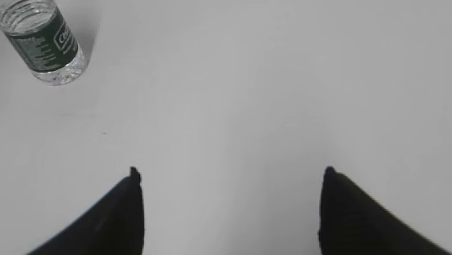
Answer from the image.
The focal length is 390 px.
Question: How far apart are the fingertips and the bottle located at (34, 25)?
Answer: It measures 35.2 centimeters.

